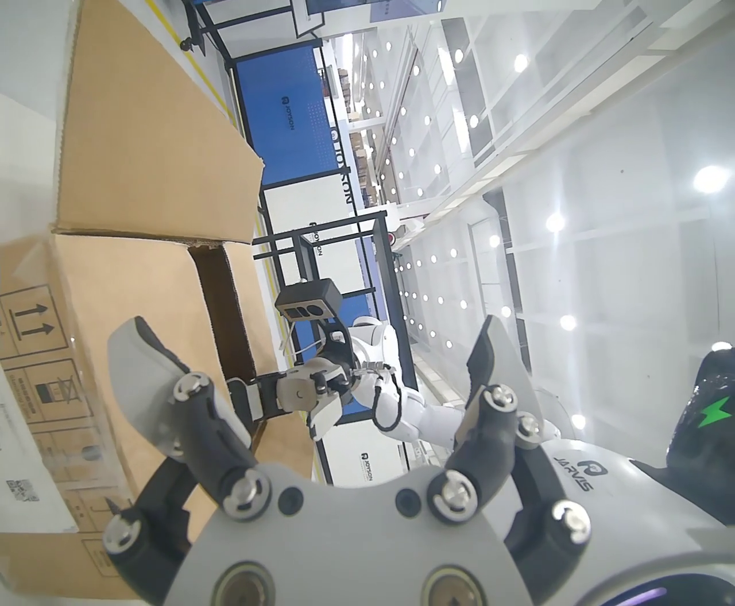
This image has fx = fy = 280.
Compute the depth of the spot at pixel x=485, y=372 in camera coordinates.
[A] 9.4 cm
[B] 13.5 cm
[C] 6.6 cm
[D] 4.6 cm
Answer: [A] 9.4 cm
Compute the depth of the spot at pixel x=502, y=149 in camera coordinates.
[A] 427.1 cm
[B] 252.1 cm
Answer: [A] 427.1 cm
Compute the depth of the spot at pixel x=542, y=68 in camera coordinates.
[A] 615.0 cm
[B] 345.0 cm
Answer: [B] 345.0 cm
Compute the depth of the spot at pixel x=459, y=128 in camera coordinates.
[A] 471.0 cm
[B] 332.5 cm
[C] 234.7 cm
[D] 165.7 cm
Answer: [A] 471.0 cm
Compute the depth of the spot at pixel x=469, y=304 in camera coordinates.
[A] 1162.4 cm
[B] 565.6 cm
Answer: [B] 565.6 cm
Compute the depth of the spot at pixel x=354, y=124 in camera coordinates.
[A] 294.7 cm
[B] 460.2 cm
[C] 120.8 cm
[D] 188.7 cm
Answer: [B] 460.2 cm
